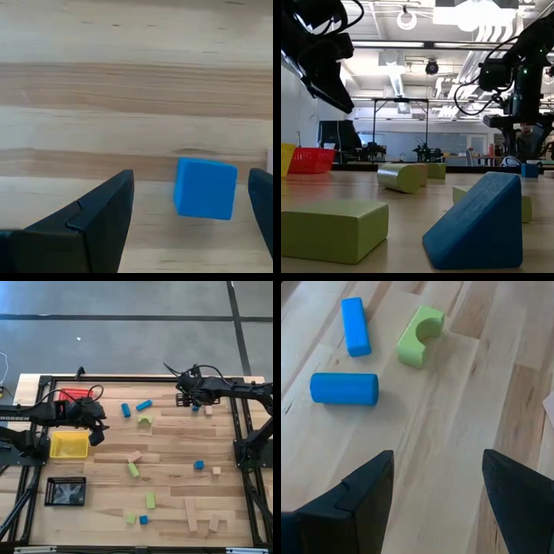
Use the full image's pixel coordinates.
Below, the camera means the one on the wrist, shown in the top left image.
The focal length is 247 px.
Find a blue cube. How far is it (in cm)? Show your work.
Location: (206, 188)
Edge pixels: (201, 218), (208, 159)
Size in pixels = sqrt((208 - 201)^2 + (218 - 159)^2) = 59 px
Real size ≈ 3.2 cm
Depth = focal length * real size / size in pixels = 247 * 3.2 / 59 = 13.4 cm
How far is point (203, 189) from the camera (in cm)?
13.5
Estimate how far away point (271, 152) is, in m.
0.166
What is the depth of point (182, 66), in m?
0.167
